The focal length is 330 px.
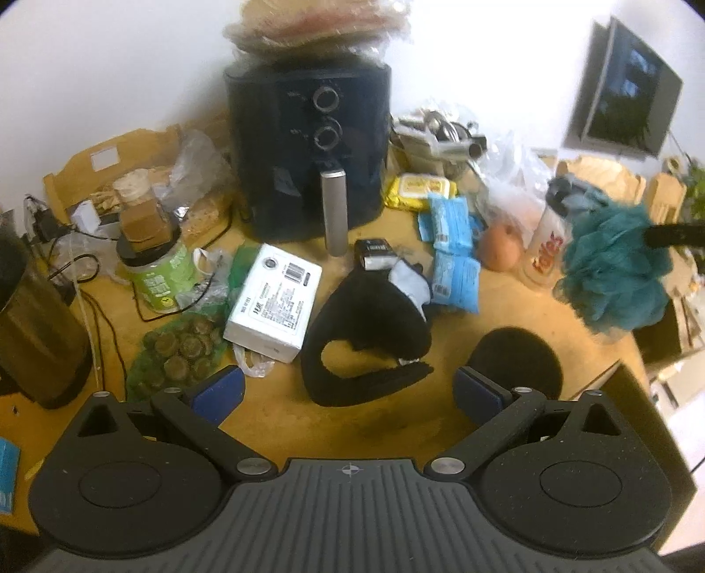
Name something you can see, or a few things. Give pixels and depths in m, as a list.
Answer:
- table [361, 423]: 0.333 m

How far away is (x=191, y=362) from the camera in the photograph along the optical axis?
334 millimetres

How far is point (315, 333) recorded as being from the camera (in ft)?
1.20

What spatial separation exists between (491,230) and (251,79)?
0.41 meters

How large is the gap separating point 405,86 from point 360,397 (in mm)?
760

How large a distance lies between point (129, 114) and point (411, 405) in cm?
79.6

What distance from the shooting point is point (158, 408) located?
76 mm

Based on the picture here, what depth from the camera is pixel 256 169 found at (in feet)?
1.34

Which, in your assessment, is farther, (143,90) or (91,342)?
(143,90)

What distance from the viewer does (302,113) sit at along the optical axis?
0.35m

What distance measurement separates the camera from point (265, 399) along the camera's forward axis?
1.134ft

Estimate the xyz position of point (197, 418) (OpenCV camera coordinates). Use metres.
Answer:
(-0.041, 0.034, 0.076)

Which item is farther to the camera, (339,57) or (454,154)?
(454,154)

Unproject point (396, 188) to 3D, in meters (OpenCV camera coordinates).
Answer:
(0.086, -0.192, 0.585)

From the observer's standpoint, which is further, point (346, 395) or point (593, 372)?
point (593, 372)

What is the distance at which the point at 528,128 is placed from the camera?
898 millimetres

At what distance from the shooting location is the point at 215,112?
60.9 centimetres

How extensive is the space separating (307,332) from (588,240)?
0.999 feet
